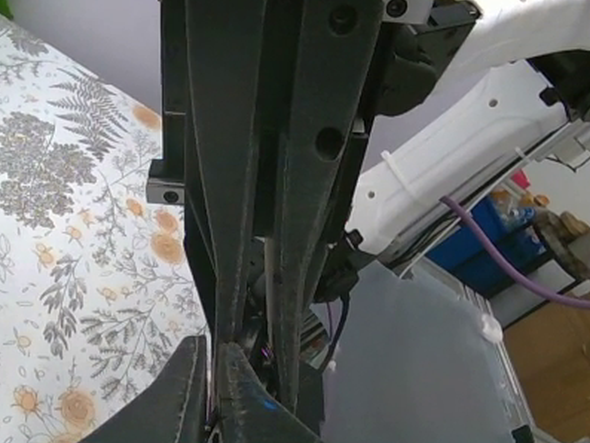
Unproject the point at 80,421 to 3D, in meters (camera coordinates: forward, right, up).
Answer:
(0.398, -0.155, -0.145)

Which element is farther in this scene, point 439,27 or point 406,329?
point 406,329

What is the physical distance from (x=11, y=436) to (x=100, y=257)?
0.196m

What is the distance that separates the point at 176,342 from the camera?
1.690 feet

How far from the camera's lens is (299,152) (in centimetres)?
17.0

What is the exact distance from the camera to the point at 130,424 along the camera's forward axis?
8.4 centimetres

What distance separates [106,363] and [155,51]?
0.445 metres

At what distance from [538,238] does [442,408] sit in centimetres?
191.7

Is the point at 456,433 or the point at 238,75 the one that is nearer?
the point at 238,75

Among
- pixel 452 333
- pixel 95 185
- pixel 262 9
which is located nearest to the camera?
pixel 262 9

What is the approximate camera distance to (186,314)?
54.8cm

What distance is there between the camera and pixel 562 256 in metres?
2.408

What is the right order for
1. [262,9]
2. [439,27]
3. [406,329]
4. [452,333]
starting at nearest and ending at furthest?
[262,9] < [439,27] < [406,329] < [452,333]

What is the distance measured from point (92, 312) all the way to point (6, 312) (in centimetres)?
7.5

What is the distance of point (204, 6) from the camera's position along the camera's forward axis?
0.518ft

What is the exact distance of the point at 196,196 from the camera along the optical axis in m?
0.198

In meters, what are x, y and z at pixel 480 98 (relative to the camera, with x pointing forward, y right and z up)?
(0.503, 0.148, 0.097)

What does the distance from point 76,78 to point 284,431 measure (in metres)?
0.681

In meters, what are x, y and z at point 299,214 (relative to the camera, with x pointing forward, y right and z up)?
(0.170, 0.001, 0.002)

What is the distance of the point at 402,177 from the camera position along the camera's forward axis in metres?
0.525

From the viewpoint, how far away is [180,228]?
0.631 metres

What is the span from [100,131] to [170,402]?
1.964 feet
